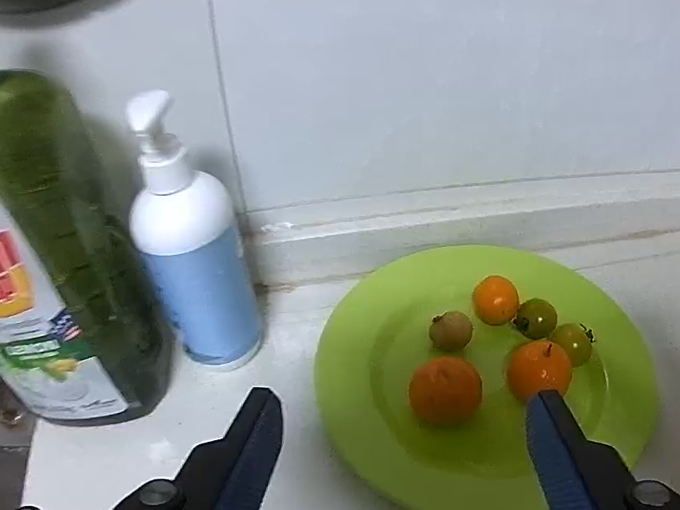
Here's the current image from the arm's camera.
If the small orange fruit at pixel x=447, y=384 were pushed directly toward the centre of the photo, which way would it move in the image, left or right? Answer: left
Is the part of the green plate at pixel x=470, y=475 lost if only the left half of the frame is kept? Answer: yes
